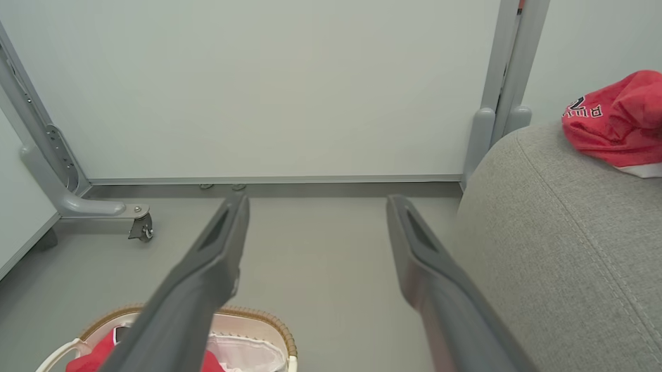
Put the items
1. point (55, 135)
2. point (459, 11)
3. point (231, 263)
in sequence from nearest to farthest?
point (231, 263)
point (459, 11)
point (55, 135)

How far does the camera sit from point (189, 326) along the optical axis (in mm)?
68

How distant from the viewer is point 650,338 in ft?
0.72

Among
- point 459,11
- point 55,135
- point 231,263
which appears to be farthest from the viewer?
point 55,135

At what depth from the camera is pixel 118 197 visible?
3.162 feet

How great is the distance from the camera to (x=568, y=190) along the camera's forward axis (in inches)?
13.36

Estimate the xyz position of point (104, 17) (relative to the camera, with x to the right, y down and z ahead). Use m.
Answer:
(-0.455, -0.341, 0.667)

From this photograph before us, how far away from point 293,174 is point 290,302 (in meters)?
0.32

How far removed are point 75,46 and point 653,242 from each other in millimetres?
967

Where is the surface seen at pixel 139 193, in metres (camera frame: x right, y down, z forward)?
(-0.566, 0.021, 0.980)

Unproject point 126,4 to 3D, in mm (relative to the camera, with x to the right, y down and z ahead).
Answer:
(-397, -356, 653)

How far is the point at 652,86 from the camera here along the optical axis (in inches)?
12.12

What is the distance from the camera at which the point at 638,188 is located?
1.005 ft

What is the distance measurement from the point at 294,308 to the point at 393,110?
45.2 cm

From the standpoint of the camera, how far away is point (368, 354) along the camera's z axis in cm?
56.3

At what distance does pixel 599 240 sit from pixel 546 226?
0.158 ft

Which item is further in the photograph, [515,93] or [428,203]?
[428,203]

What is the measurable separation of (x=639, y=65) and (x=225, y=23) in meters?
0.78

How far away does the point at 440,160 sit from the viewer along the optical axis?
31.89 inches

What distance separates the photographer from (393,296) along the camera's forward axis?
0.65 metres

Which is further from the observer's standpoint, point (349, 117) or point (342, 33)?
point (349, 117)

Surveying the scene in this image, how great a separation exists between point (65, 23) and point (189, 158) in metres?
0.38
